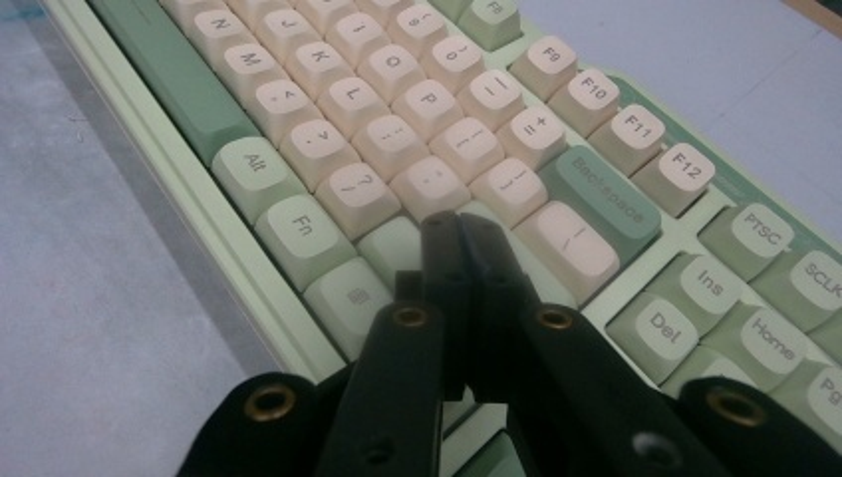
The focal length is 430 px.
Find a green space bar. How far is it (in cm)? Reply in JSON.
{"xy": [209, 116], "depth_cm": 12.1}
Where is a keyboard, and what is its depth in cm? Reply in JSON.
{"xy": [328, 120], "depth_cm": 13.2}
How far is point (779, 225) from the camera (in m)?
0.12
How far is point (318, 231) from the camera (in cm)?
10.8
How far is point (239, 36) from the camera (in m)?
0.14
